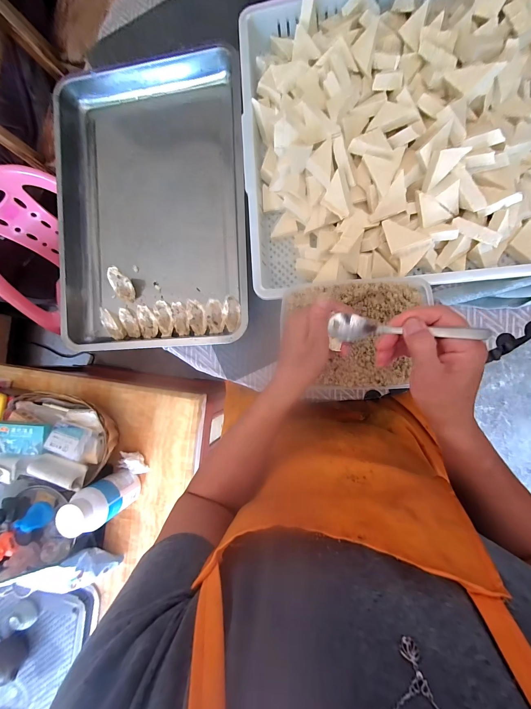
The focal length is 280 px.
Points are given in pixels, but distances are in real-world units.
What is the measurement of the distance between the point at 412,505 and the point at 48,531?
711 millimetres

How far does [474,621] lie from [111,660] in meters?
0.223

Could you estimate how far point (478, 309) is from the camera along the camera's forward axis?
1.428ft

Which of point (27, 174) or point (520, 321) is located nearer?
point (520, 321)

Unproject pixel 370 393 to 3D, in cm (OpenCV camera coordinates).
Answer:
(17.3, 6.4, 46.2)

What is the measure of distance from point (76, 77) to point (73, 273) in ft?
1.196

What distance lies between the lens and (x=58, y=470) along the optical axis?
56.3 centimetres

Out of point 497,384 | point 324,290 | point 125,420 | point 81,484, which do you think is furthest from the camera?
point 497,384

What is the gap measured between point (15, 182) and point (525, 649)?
131.4 centimetres

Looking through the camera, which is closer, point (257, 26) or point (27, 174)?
point (257, 26)

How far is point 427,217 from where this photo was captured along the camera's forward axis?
1.273ft

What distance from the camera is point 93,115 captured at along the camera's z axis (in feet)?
1.817

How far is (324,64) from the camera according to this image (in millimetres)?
418

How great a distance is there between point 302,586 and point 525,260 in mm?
513

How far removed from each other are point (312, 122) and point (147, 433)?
2.232 feet

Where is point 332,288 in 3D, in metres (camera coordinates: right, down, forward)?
(0.092, -0.090, 0.381)

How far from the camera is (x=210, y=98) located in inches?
20.18

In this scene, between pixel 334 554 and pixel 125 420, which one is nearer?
pixel 334 554

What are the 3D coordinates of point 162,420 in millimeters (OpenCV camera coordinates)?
(-242, 154, 657)

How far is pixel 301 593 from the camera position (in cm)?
19.5

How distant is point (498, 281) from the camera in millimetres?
414

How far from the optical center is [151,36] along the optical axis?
57.6 cm

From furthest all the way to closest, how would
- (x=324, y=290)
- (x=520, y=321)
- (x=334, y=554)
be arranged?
1. (x=520, y=321)
2. (x=324, y=290)
3. (x=334, y=554)
